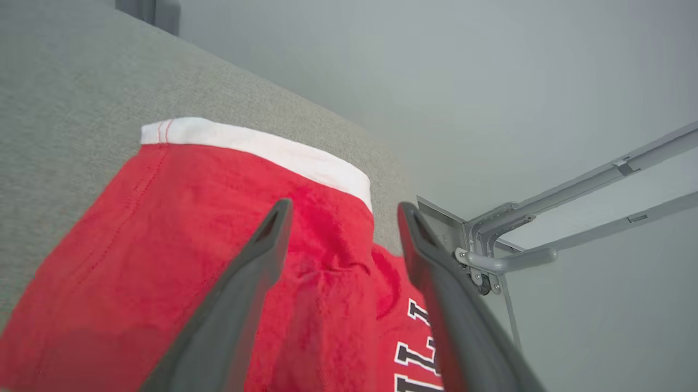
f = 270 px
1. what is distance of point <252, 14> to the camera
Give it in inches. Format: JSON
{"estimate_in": 18.2}
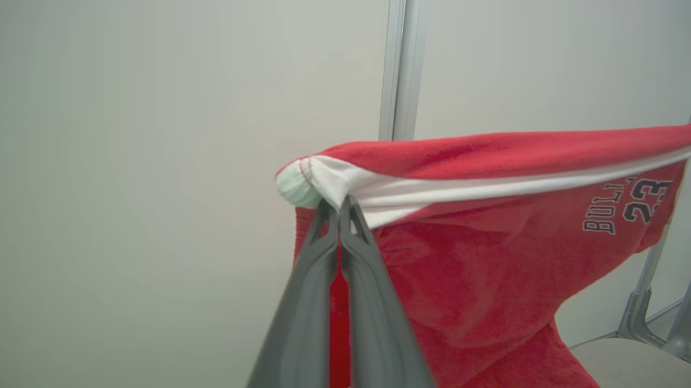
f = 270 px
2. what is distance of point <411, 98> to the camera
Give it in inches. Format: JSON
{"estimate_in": 17.8}
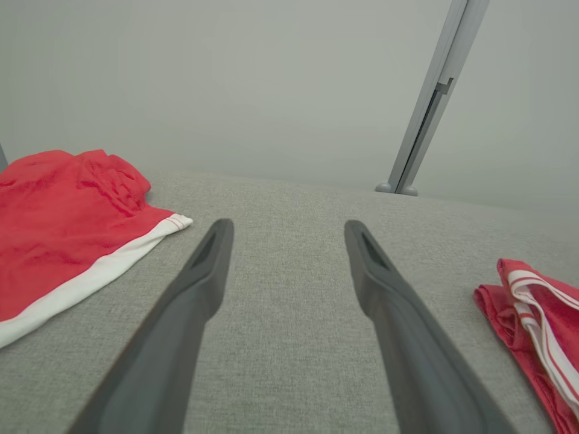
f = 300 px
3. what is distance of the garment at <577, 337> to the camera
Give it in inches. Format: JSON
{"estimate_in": 7.6}
